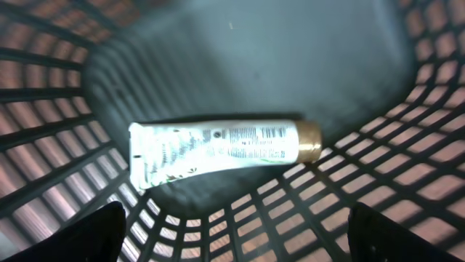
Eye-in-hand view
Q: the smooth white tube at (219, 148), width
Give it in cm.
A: Around 6.6 centimeters across.
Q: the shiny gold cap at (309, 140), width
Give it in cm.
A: Around 2.5 centimeters across.
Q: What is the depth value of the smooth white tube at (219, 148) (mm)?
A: It's roughly 251 millimeters from the lens.
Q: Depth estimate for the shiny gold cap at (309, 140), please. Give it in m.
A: Somewhere near 0.251 meters.
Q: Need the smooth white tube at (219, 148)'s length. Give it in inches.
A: I'd put the smooth white tube at (219, 148) at 8.4 inches.
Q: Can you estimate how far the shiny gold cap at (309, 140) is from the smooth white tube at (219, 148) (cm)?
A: Looks like 9.6 centimeters.
